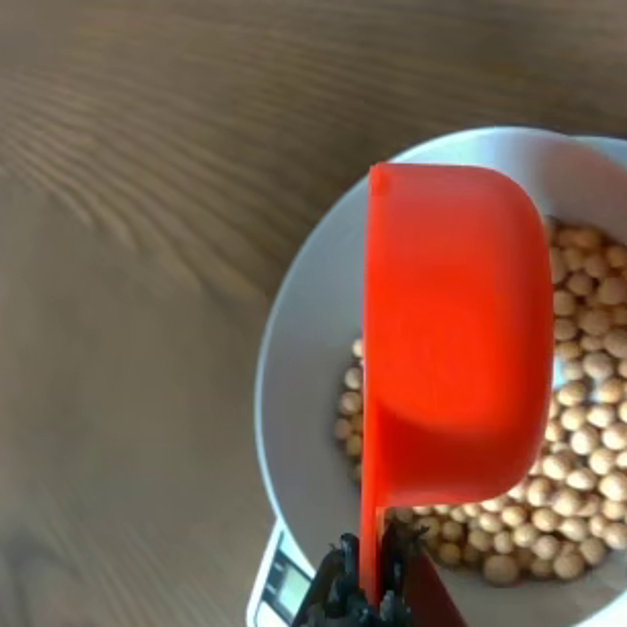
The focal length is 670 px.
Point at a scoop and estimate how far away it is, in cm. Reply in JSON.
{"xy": [456, 266], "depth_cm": 10.0}
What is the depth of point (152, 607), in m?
0.34
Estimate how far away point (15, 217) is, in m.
0.51
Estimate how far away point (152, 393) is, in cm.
36.5
